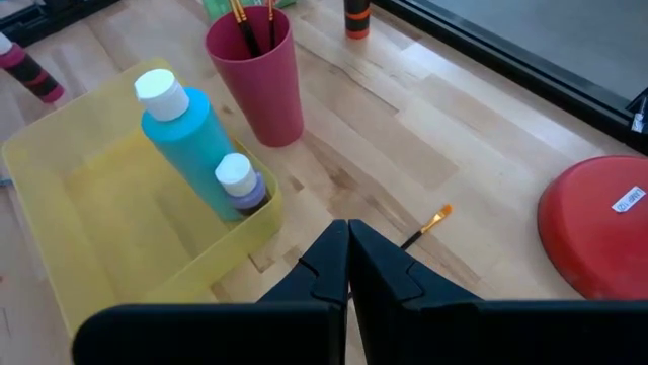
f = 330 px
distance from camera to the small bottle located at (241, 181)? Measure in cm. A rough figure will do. 24 cm
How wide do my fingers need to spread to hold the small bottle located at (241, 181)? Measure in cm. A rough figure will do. 3 cm
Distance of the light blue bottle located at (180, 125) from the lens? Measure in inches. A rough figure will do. 9 in
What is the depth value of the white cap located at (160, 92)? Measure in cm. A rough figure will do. 20 cm
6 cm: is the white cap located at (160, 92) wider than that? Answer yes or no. no
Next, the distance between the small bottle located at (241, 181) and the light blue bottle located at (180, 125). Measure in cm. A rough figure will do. 6 cm
